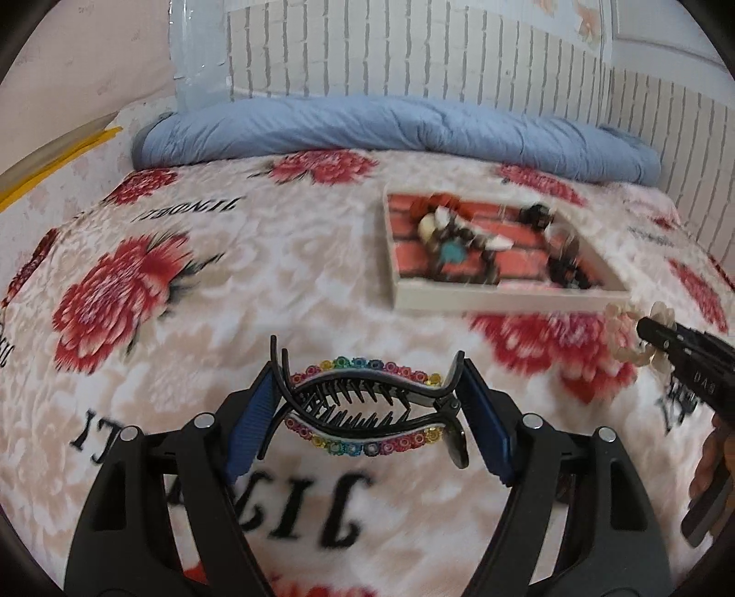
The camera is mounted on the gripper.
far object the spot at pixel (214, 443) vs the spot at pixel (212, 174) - the spot at pixel (212, 174)
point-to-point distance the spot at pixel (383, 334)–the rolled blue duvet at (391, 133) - 64 centimeters
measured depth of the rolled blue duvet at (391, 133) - 68 centimeters
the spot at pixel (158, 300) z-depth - 26 centimeters
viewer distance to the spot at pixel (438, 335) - 25 centimeters
